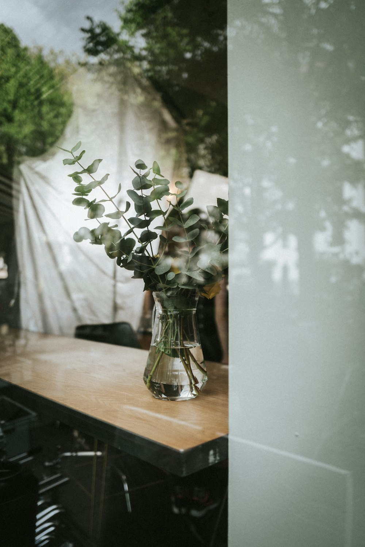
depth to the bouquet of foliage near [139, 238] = 114.9 centimetres
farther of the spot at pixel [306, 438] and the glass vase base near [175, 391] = the glass vase base near [175, 391]
